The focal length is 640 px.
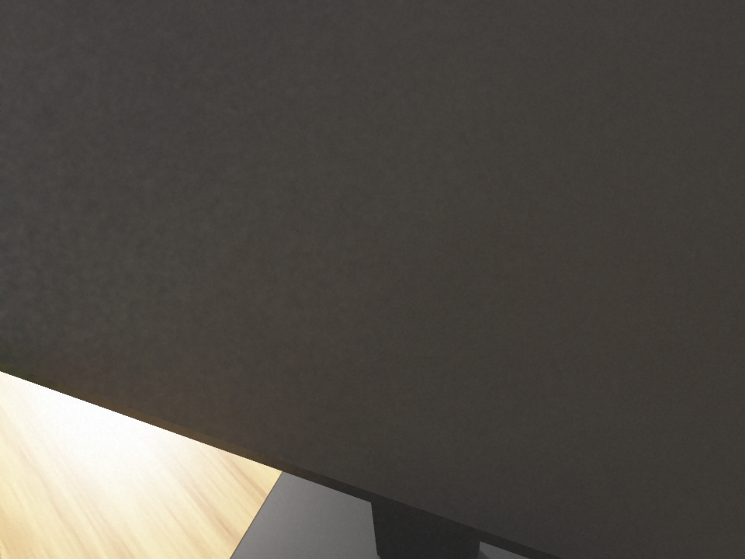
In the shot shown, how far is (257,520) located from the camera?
0.401 m

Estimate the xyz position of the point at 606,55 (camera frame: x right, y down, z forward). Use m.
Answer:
(0.054, -0.052, 0.148)

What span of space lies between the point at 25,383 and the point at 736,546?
0.502m

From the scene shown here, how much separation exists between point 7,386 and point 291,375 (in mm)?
354

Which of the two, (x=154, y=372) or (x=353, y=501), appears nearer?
(x=154, y=372)

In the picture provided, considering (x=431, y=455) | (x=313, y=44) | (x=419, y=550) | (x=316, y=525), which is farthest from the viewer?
(x=316, y=525)

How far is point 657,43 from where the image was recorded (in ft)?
0.466

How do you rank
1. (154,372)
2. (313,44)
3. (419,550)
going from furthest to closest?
(419,550) > (154,372) > (313,44)

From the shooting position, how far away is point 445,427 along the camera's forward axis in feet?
0.851

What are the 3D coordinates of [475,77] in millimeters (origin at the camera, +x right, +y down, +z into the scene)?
(26, -52, 164)

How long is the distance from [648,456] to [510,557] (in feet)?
0.593

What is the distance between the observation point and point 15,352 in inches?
15.05

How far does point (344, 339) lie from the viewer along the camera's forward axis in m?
0.250

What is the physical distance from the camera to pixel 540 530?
0.277 m

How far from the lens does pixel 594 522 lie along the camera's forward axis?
258mm

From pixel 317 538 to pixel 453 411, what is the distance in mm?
186

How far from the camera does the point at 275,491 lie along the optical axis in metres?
0.416

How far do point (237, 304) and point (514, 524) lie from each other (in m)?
0.155

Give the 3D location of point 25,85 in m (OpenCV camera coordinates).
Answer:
(-0.127, -0.071, 0.234)

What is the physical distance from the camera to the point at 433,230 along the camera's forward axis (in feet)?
0.654

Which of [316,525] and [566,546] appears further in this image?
[316,525]

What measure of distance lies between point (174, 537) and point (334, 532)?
10.4cm

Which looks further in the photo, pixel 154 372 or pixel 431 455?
pixel 154 372
